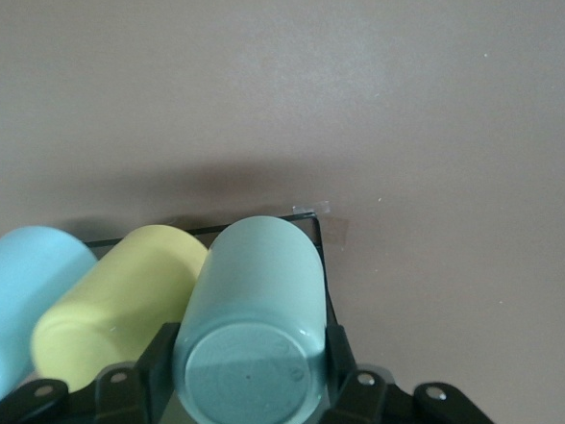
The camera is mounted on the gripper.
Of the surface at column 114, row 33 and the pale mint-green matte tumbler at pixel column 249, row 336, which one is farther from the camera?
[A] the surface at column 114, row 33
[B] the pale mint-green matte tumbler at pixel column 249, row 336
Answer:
A
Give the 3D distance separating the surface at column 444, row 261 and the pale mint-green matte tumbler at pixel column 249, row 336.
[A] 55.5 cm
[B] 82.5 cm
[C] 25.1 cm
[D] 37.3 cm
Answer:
C
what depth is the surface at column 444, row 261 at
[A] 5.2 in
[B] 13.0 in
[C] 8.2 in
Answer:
B
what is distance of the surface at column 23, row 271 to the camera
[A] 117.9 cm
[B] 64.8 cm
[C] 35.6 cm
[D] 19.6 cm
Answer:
D
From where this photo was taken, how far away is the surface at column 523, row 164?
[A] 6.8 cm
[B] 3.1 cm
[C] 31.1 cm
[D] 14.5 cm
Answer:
C
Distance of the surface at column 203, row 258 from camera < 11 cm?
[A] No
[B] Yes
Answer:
A
